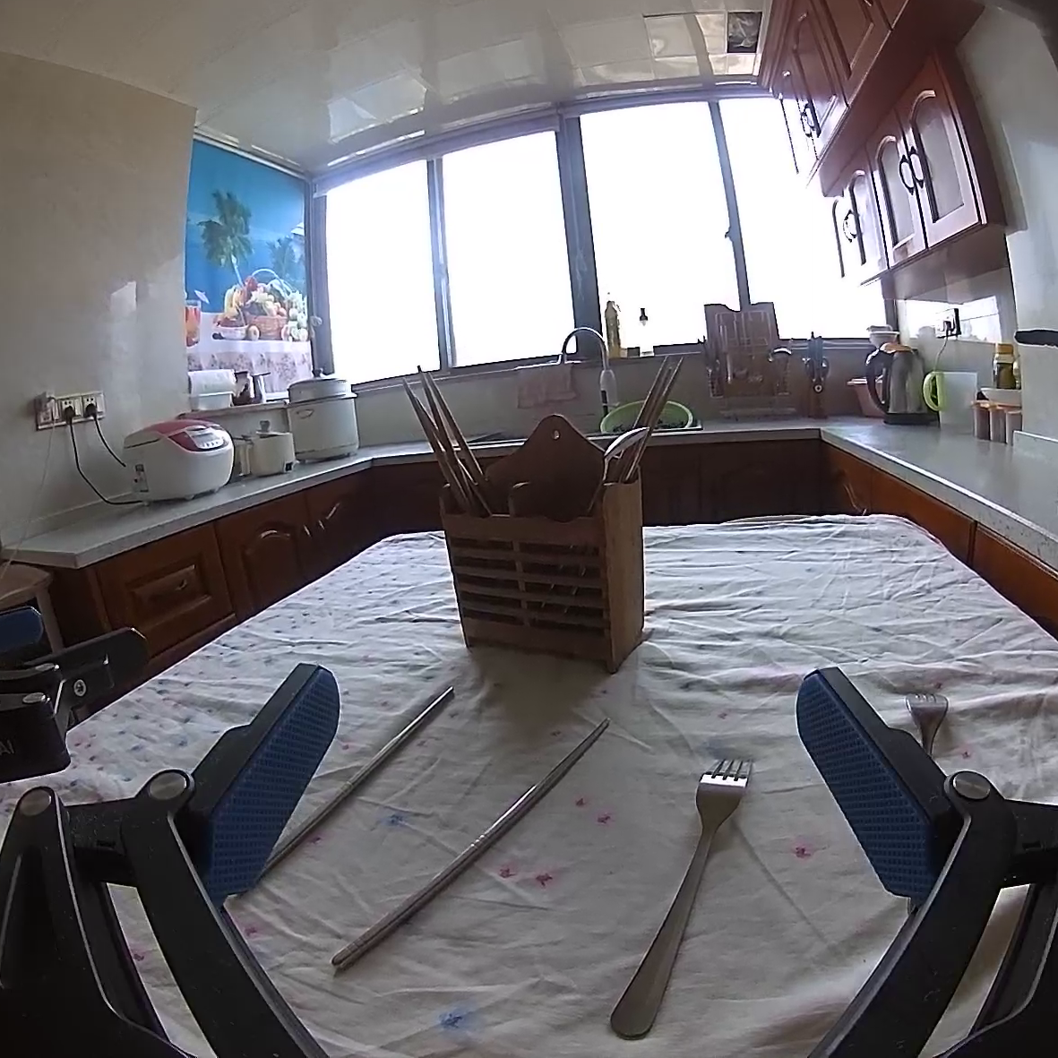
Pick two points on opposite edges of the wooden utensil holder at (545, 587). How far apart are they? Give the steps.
Physical size ≈ 15.6 cm
Edges: (456, 599), (643, 573)
Apparent size = sqrt((643 - 456)^2 + (599 - 573)^2) = 189 px
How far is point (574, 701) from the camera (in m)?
0.358
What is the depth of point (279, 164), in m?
2.042
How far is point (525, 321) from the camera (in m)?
2.331
